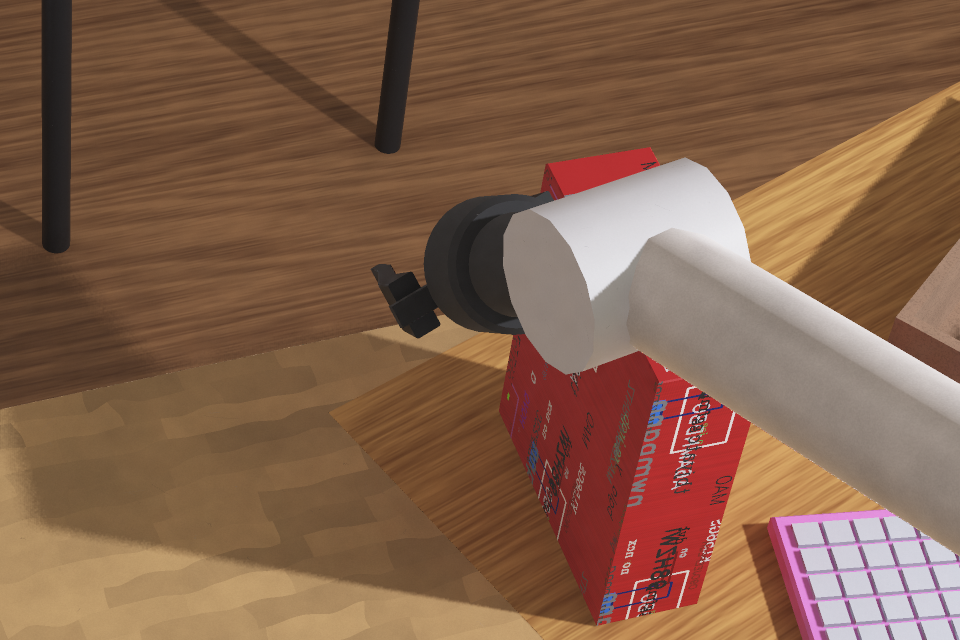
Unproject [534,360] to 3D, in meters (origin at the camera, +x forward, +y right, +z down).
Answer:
(1.514, 0.031, 0.023)

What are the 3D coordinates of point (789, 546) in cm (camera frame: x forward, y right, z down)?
(153.0, 18.0, 13.2)

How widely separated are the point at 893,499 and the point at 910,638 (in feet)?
2.001

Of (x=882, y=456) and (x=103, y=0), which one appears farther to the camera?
(x=103, y=0)

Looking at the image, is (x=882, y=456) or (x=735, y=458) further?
(x=735, y=458)

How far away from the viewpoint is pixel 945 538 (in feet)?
2.915

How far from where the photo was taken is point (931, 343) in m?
1.578

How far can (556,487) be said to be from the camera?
4.972 feet

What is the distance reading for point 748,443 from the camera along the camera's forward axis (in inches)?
62.97

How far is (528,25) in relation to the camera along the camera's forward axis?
9.721ft

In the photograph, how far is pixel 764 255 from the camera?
1.713 meters

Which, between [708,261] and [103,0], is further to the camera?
[103,0]

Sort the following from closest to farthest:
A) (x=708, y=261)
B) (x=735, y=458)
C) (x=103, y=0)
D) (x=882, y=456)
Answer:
(x=882, y=456)
(x=708, y=261)
(x=735, y=458)
(x=103, y=0)

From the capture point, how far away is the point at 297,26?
2915 millimetres

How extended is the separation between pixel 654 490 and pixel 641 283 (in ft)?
1.449

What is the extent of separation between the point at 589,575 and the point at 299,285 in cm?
119.8

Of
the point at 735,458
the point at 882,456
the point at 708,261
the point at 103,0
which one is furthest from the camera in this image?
the point at 103,0

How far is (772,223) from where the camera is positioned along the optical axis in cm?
173.4

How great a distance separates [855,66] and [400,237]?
0.612 metres

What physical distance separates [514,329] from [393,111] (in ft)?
5.309

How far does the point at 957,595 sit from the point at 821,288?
0.262 m

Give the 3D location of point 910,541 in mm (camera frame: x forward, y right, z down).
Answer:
(1540, 253, 130)

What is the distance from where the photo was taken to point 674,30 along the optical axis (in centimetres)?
298.7
